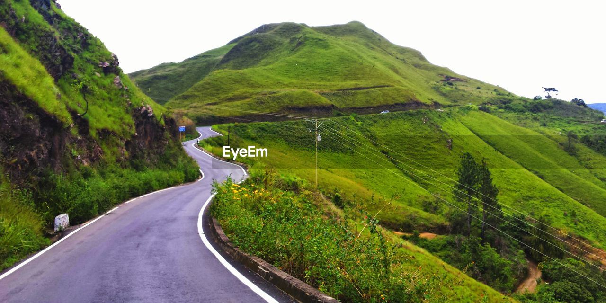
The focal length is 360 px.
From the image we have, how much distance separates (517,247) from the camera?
44344 mm

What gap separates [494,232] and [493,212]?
10.2 ft

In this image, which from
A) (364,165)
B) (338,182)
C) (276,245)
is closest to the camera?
(276,245)

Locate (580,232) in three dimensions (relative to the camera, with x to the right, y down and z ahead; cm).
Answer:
(3991, 1160, 5147)

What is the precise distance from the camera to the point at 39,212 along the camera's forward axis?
10.6 metres

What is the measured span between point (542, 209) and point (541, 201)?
3340 millimetres

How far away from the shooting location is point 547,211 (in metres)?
56.6

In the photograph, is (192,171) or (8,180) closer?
(8,180)

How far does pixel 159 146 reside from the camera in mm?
26359

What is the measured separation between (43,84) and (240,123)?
5562cm

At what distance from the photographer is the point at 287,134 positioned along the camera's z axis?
223 ft

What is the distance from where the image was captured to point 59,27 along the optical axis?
23.4m

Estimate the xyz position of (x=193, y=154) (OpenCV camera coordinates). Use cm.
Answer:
(-1379, 33, 4525)

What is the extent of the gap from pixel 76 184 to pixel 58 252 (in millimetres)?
5482

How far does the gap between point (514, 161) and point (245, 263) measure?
8680cm

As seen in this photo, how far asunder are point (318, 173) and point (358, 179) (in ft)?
37.0

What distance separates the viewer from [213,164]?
40031mm

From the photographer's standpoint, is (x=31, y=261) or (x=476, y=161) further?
(x=476, y=161)

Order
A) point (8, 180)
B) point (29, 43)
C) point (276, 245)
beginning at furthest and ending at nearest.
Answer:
point (29, 43) > point (8, 180) > point (276, 245)

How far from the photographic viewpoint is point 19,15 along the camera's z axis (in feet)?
59.5

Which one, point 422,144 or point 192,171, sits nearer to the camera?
point 192,171

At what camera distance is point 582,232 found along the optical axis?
51.7 meters

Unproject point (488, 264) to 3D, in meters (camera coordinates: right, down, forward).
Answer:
(18.81, 11.48, 36.25)
